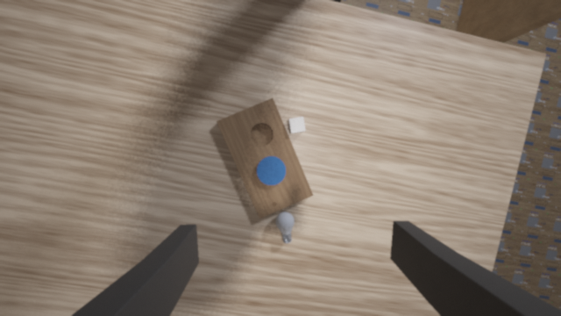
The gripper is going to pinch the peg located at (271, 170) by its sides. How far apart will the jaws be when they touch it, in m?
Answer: 0.051 meters
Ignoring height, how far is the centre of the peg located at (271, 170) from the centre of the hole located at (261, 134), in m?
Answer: 0.065 meters
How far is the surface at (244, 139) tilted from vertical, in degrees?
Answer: 90 deg
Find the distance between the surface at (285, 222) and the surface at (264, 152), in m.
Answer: 0.127 meters
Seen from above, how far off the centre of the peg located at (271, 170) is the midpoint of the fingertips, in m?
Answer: 0.006 meters
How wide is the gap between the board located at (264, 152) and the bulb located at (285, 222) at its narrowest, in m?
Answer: 0.006 meters
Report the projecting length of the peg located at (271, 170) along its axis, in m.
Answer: 0.008 meters
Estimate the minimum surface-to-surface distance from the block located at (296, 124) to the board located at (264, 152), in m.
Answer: 0.005 meters
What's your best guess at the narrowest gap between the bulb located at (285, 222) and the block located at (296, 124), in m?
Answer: 0.141 meters
